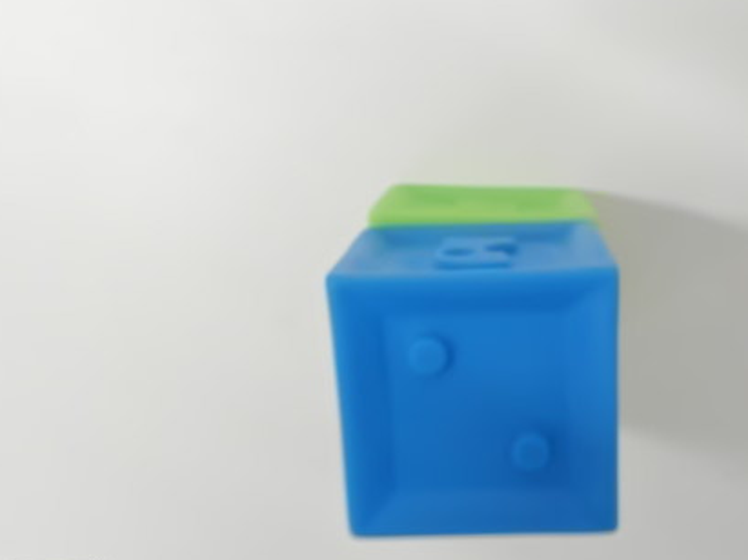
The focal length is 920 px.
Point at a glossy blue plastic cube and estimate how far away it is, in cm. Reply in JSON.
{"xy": [475, 331], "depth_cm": 17.1}
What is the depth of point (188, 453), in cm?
28.6
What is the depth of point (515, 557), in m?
0.296
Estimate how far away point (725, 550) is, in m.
0.295
